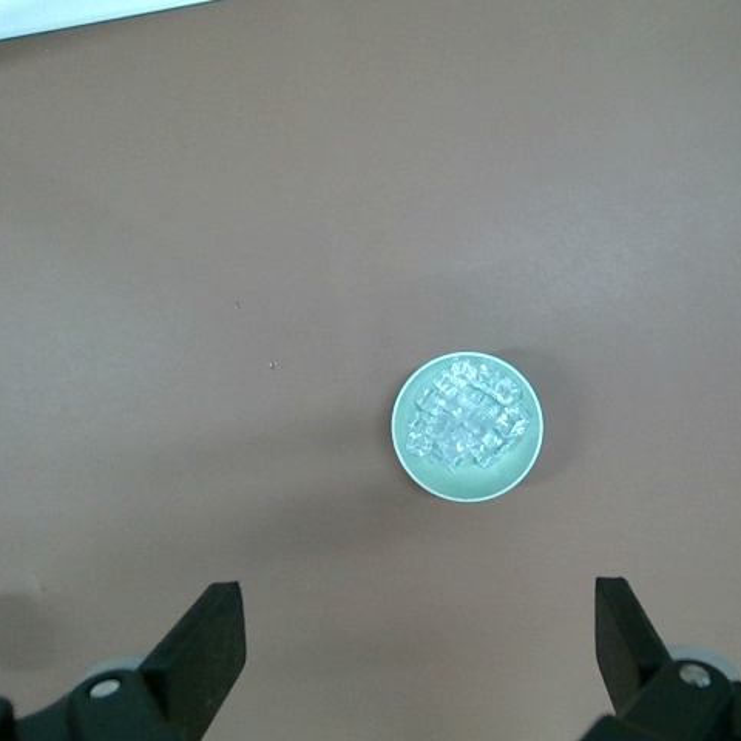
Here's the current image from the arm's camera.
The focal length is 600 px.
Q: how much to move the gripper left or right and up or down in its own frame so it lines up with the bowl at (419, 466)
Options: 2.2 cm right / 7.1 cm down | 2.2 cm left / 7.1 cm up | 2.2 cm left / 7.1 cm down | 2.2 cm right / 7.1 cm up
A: 2.2 cm left / 7.1 cm down
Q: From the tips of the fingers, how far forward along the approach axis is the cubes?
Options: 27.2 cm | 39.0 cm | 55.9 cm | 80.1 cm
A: 39.0 cm
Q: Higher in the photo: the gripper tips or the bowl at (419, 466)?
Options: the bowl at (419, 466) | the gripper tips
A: the bowl at (419, 466)
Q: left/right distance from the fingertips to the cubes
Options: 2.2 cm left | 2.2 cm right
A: 2.2 cm right
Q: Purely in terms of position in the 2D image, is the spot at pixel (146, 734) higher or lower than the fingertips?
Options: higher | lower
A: lower
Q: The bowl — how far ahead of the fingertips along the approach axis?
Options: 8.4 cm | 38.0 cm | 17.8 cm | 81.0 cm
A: 38.0 cm
